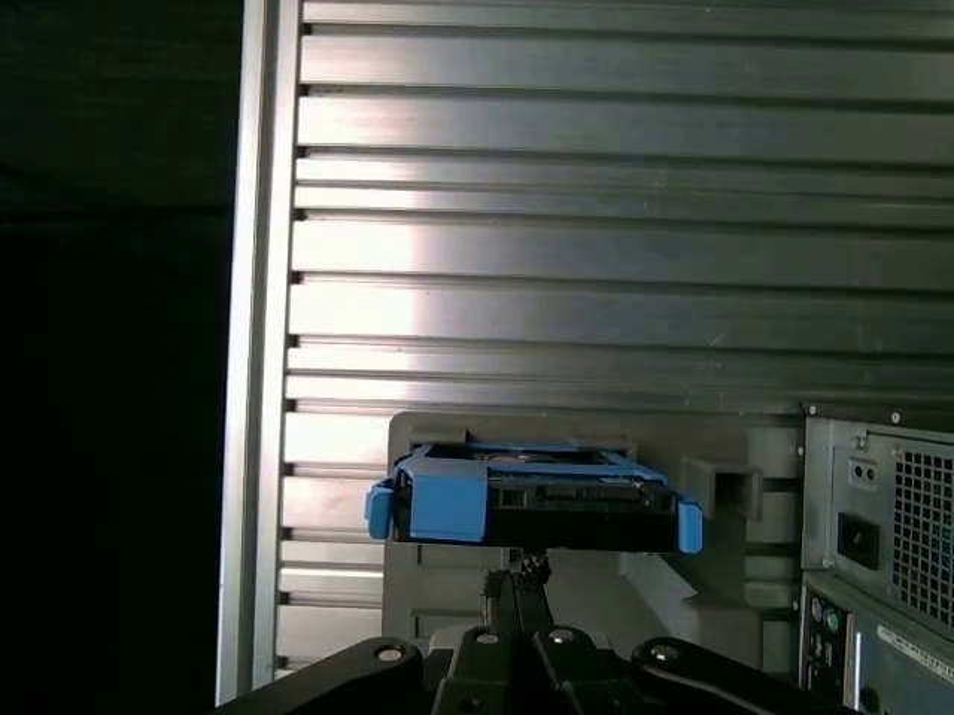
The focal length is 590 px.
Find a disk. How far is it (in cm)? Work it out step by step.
Position in the image: (529, 499)
Edge pixels: (366, 491), (699, 505)
Size in the image = √((699 − 366)² + (505 − 491)²) = 333 px
Physical size ≈ 11.3 cm
Distance = focal length × physical size ÷ size in the image = 590 × 11.3 ÷ 333 = 20.0 cm
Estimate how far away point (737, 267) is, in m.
0.363
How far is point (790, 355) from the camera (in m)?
0.362
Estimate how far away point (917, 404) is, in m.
0.360
